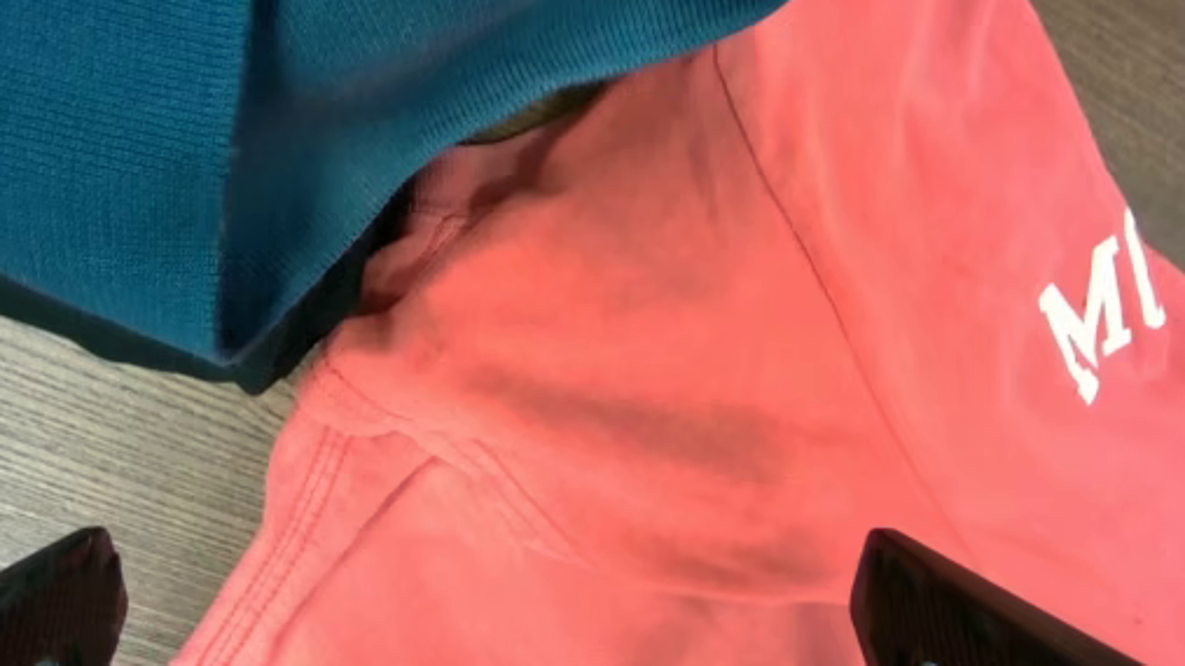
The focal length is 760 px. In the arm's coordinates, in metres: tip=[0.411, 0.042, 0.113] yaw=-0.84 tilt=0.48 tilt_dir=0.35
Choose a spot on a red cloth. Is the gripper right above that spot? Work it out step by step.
Red cloth: pixel (777, 311)
Going straight down, the gripper lands at: (411, 411)
Offset right in the image ~ 0.114 m
Offset up in the image ~ 0.028 m
Image right, in the arm's axes = (cos(yaw), sin(yaw)) = (cos(-0.84), sin(-0.84)) = (0.667, -0.745)
Image up, in the arm's axes = (-sin(yaw), cos(yaw)) = (0.745, 0.667)
Move = offset right * image right + offset up * image up = 0.114 * (0.667, -0.745) + 0.028 * (0.745, 0.667) = (0.097, -0.066) m
Target = tip + move = (0.411, 0.042) + (0.097, -0.066) = (0.508, -0.024) m
Distance to move = sqrt(0.097**2 + (-0.066)**2) = 0.117 m
Lined up (within 0.02 m)? 0.117 >= 0.02, so no
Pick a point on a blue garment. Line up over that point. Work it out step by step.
Blue garment: pixel (132, 75)
Going straight down, the gripper lands at: (411, 411)
Offset right in the image ~ -0.048 m
Offset up in the image ~ 0.065 m
Image right, in the arm's axes = (cos(yaw), sin(yaw)) = (cos(-0.84), sin(-0.84)) = (0.667, -0.745)
Image up, in the arm's axes = (-sin(yaw), cos(yaw)) = (0.745, 0.667)
Move = offset right * image right + offset up * image up = -0.048 * (0.667, -0.745) + 0.065 * (0.745, 0.667) = (0.016, 0.079) m
Target = tip + move = (0.411, 0.042) + (0.016, 0.079) = (0.427, 0.121) m
Distance to move = sqrt(0.016**2 + 0.079**2) = 0.081 m
Already lined up (within 0.02 m)? 0.081 >= 0.02, so no
